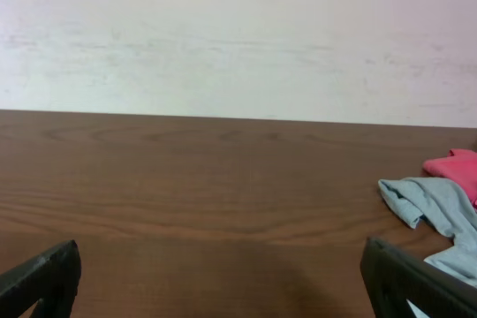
The side offset from the fingertips to the light blue garment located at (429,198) works out to 10 in to the right.
Along where the gripper points, the separation between its tips and the light blue garment is 9 in.
